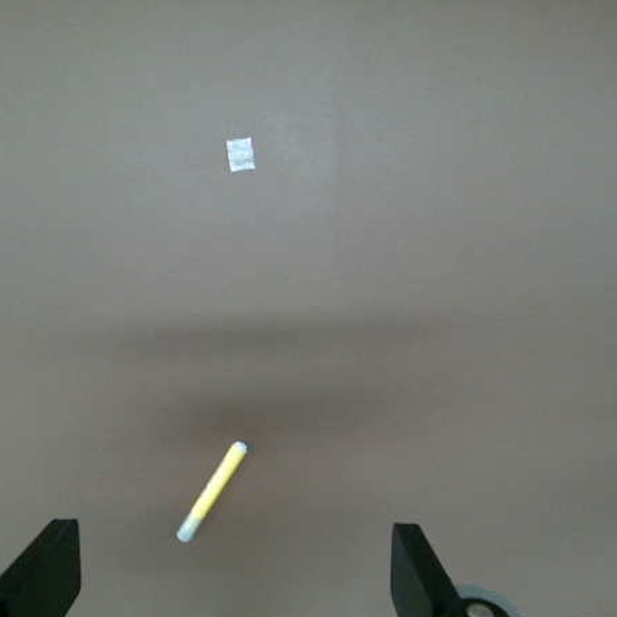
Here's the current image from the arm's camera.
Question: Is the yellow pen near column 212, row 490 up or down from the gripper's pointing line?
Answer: Down.

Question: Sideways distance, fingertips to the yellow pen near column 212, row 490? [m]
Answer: Left 0.053 metres.

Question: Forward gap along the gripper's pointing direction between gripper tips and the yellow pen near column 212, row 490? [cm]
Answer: Approx. 39.8 centimetres.

